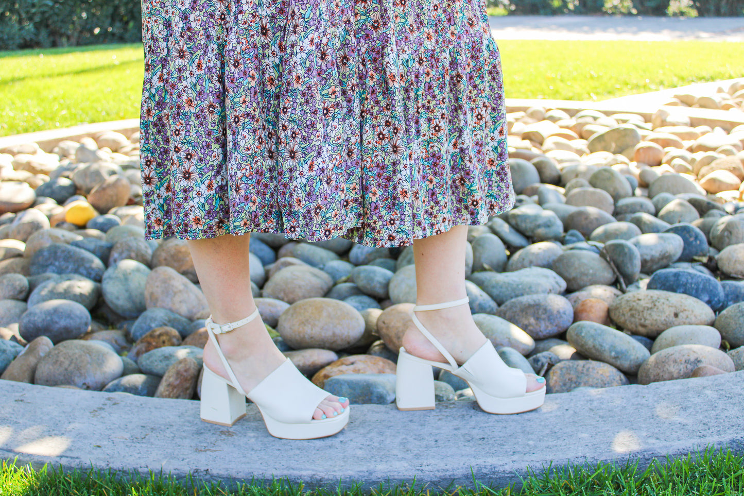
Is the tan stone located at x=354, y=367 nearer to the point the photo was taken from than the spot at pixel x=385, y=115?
no
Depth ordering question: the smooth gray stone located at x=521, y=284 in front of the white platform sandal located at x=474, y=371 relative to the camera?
no
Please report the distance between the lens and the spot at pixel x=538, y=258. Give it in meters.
approximately 1.983 m
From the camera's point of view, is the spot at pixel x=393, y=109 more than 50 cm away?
yes
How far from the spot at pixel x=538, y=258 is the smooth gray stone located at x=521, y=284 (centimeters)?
approximately 15.7 cm
